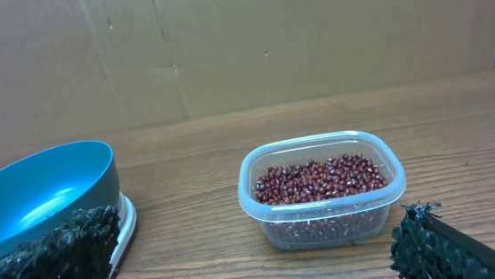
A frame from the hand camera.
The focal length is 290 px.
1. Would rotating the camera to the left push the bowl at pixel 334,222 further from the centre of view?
Yes.
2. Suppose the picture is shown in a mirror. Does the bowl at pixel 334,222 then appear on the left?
Yes.
